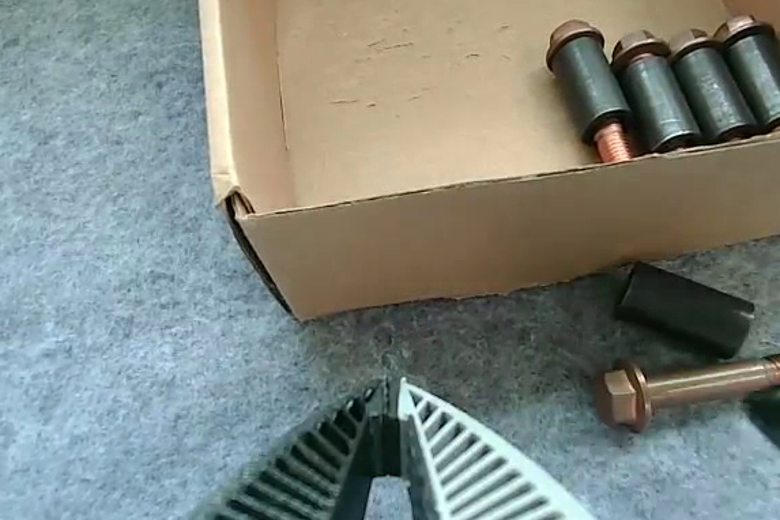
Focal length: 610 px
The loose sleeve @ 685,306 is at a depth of 16.6 cm.
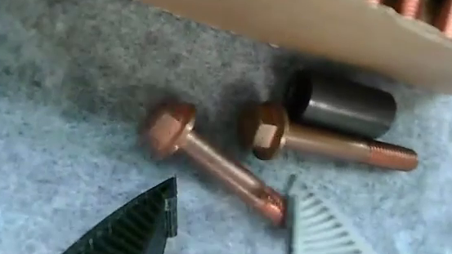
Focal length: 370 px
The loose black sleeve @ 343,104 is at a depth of 11.8 cm.
